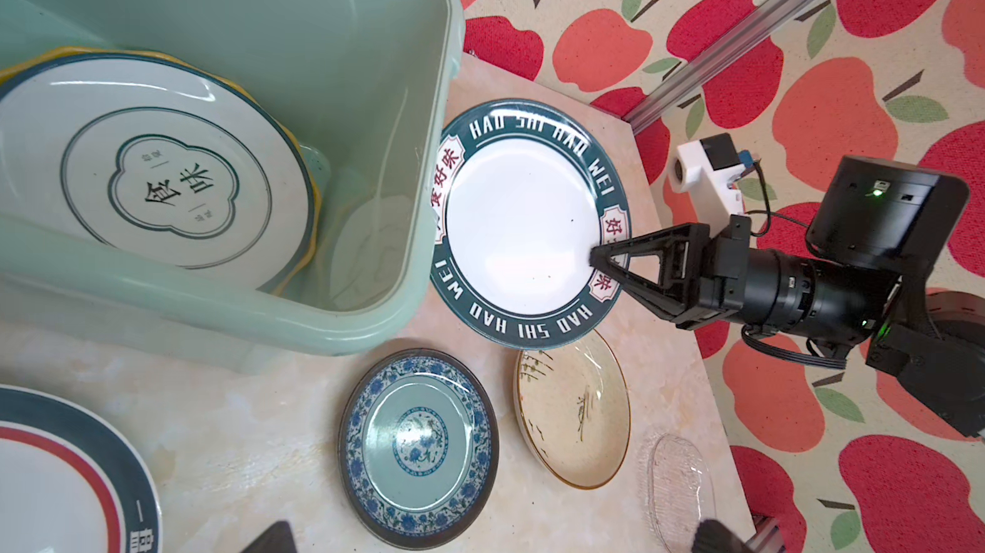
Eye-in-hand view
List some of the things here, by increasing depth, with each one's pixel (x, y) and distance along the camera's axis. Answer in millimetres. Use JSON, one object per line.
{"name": "blue floral plate", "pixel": [418, 445], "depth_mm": 363}
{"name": "beige oval dish", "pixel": [573, 408], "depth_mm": 486}

